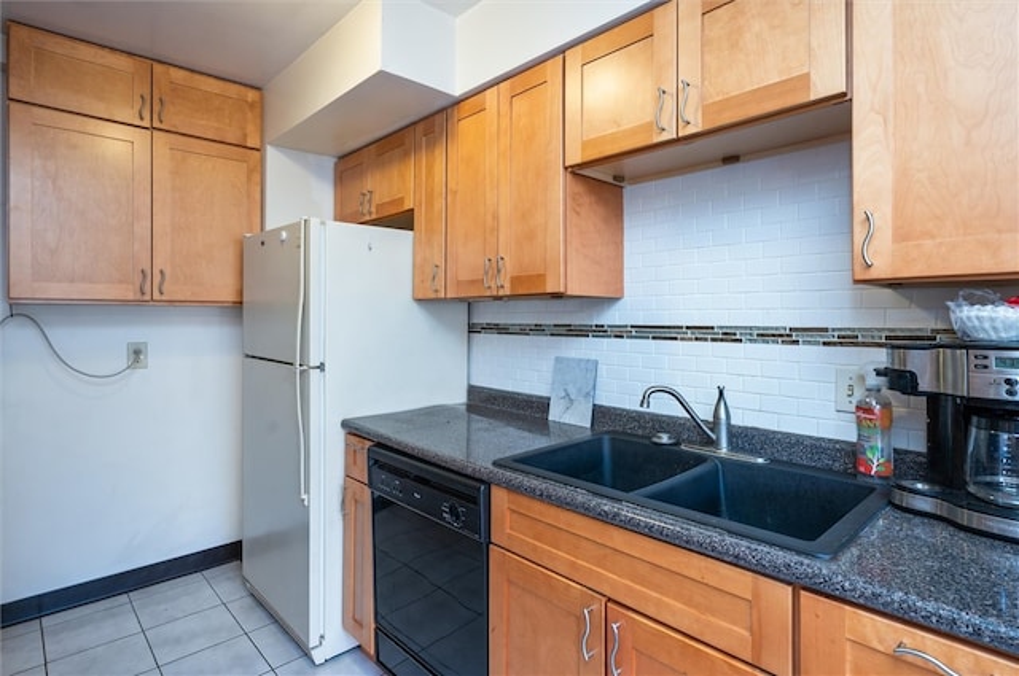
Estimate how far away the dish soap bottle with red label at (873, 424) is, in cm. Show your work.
Opposite edges: (873, 368), (873, 478)
Real size ≈ 26.7 cm
Size in the image = 478 - 368 = 110 px
Focal length ≈ 530 px
Distance from the camera = focal length * real size / size in the image = 530 * 26.7 / 110 = 128.6 cm
